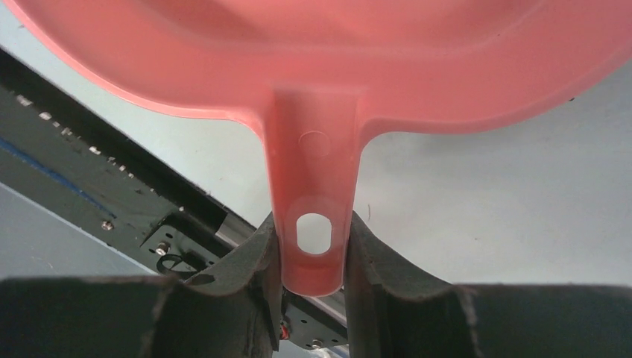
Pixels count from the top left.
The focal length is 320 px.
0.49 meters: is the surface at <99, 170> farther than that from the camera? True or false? false
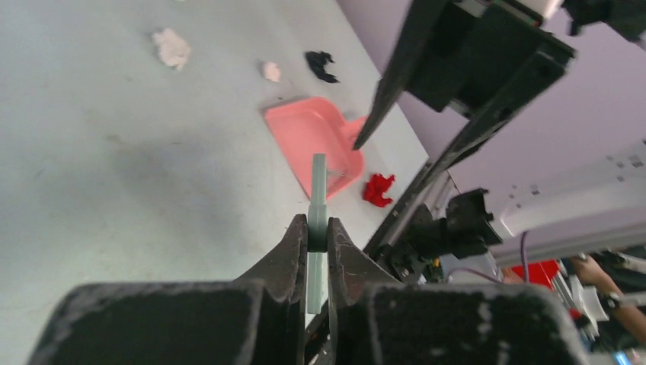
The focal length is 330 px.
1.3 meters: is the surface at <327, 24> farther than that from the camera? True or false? false
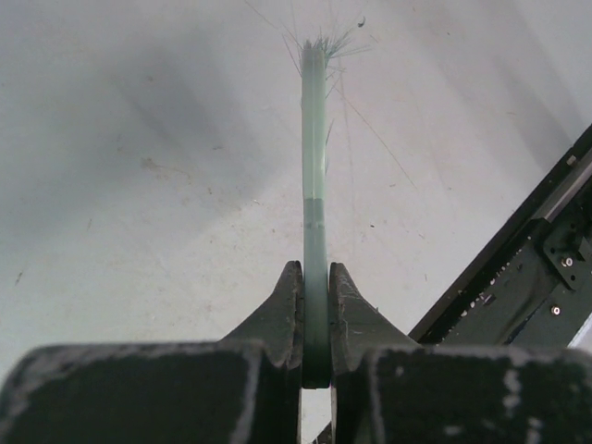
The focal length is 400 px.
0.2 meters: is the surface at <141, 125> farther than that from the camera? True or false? true
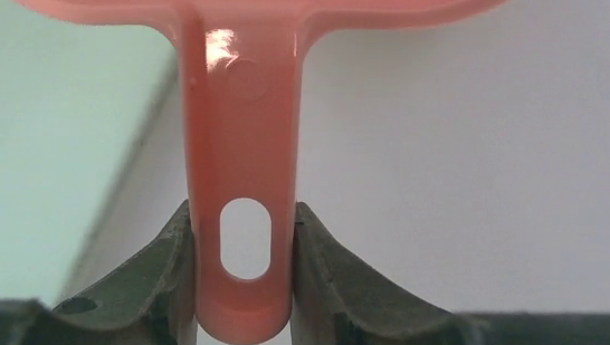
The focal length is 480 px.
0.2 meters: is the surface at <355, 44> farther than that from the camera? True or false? true
